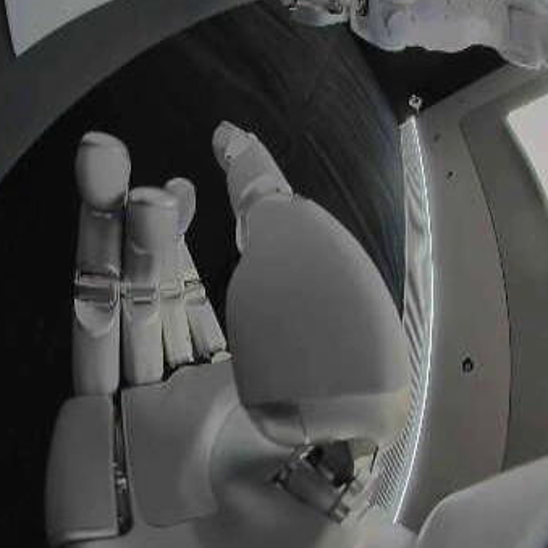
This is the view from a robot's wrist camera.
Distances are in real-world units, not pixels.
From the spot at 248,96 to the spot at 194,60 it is 0.26m.
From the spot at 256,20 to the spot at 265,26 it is 0.08m.
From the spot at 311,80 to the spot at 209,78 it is 0.81m.
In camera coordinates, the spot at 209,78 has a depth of 0.68m.
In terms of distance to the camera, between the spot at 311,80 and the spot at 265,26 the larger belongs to the spot at 311,80.
